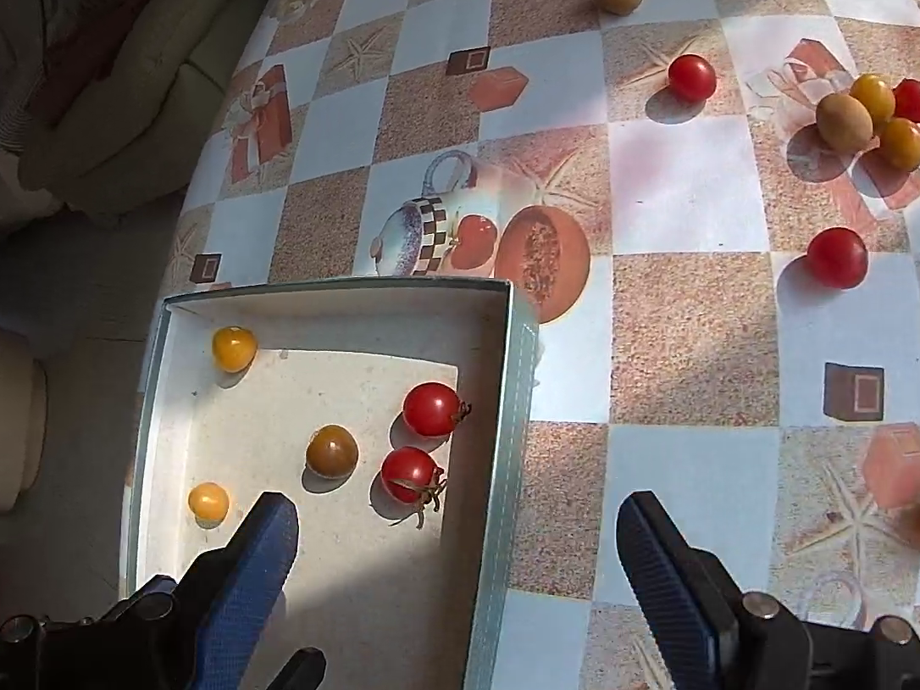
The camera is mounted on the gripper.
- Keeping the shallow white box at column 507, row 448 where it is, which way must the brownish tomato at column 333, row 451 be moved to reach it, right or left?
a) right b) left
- a
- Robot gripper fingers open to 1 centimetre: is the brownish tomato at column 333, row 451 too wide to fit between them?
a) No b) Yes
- b
